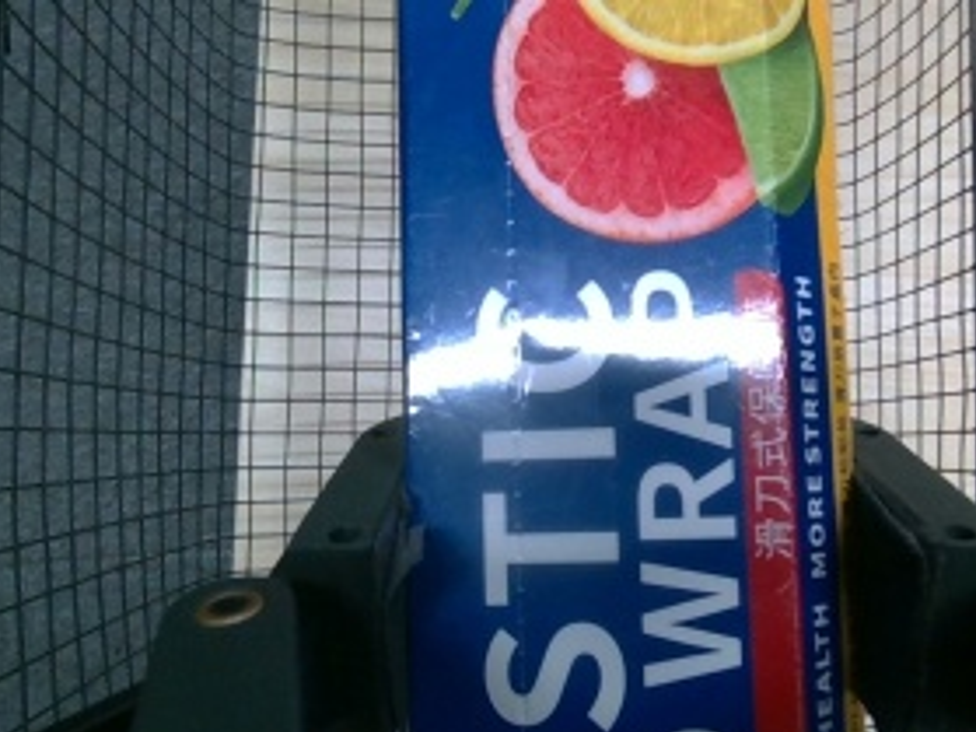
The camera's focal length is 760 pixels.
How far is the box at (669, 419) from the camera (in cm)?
8.3
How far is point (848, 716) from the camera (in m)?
0.079
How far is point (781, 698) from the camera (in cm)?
7.8
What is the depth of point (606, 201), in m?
0.084
